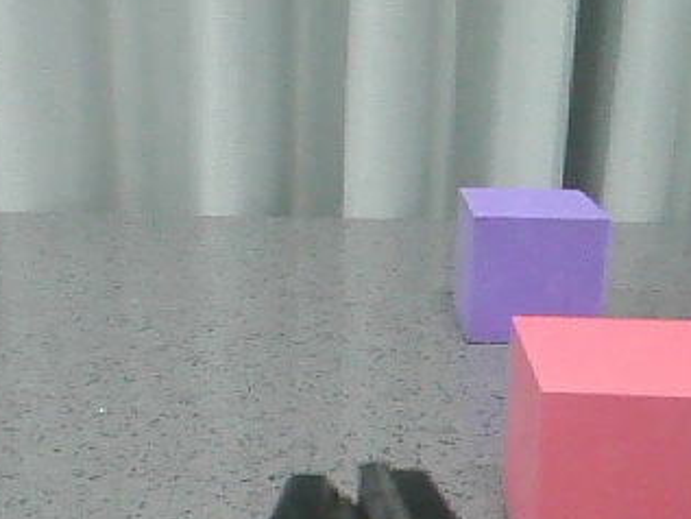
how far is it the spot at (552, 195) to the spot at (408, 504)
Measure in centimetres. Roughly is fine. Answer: 42 cm.
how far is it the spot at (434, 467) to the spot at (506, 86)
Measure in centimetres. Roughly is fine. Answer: 39 cm.
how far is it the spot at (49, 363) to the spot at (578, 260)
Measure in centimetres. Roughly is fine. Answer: 24 cm.
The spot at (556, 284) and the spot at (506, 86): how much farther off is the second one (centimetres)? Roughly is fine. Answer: 23 cm.
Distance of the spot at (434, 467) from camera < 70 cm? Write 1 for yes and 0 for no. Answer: 1
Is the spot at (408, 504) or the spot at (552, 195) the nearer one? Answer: The spot at (408, 504).
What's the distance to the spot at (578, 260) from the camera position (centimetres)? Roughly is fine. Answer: 48 cm.
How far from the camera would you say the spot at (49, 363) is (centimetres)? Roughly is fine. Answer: 45 cm.
